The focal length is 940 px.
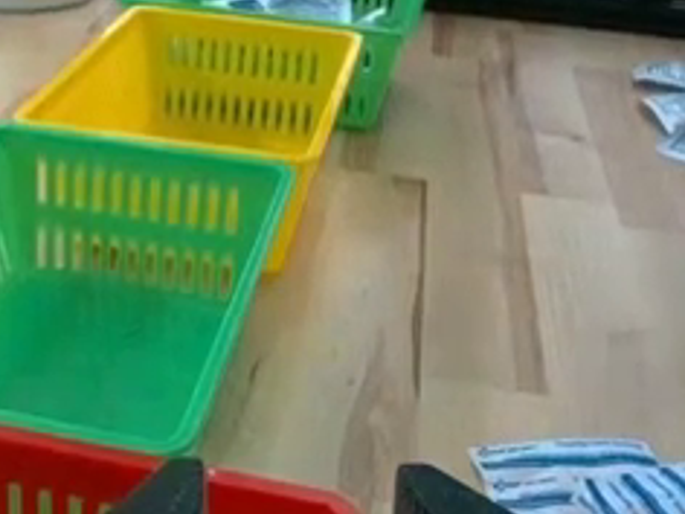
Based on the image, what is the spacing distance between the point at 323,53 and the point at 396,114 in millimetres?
90

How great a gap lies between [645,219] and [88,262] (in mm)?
279

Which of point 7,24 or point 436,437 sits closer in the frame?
point 436,437

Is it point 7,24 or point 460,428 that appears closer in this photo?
point 460,428

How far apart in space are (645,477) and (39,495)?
19.6 cm

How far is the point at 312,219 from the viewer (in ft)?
1.490

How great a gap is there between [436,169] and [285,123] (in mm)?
83

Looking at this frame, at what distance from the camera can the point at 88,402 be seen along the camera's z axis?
326mm

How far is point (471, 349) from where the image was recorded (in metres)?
0.384

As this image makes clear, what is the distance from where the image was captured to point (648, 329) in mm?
412

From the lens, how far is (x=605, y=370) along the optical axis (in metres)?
0.385

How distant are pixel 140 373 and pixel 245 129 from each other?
19.9 cm

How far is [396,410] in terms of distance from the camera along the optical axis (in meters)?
0.348

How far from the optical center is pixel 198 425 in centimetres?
23.1

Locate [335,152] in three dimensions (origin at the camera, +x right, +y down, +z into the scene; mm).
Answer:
(-6, -55, 513)

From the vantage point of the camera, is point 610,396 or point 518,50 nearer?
point 610,396

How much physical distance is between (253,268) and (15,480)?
0.347ft

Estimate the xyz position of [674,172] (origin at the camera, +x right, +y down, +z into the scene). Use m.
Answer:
(0.177, -0.044, 0.540)

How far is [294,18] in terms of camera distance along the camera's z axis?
19.92 inches

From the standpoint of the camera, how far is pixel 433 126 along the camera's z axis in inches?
21.63

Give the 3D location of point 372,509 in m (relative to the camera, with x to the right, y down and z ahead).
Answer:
(0.009, 0.084, 0.309)
